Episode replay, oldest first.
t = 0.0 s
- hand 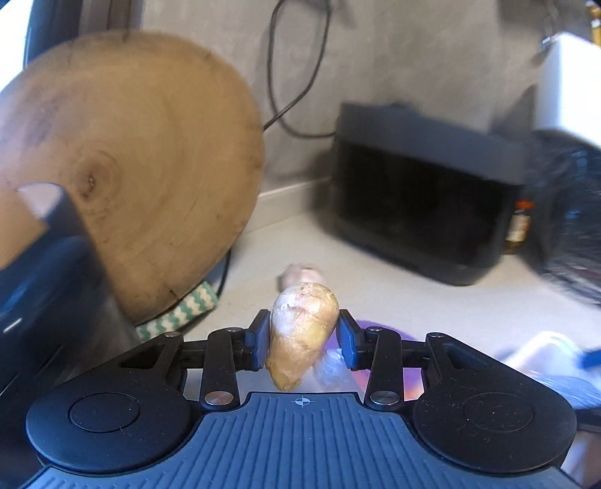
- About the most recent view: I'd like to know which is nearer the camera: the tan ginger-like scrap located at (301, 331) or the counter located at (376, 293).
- The tan ginger-like scrap.
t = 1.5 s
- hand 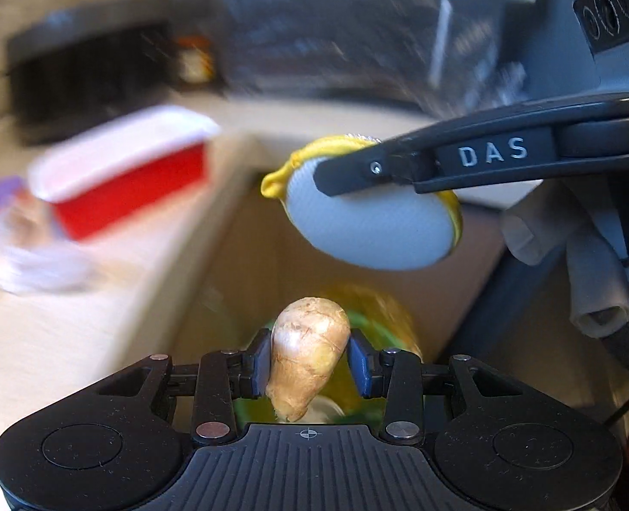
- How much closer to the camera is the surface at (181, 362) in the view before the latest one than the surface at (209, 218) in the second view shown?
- 210 millimeters.
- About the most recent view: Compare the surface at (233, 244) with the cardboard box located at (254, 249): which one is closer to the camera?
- The surface at (233, 244).
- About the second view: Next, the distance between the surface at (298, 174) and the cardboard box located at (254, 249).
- Roughly 351 millimeters.
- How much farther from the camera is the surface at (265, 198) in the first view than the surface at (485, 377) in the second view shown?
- 406 millimeters.
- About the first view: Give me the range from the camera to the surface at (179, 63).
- Roughly 225 millimeters.
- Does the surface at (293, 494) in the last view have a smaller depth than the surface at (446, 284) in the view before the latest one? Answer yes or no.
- Yes.
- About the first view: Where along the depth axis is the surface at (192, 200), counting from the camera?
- Roughly 256 millimeters.
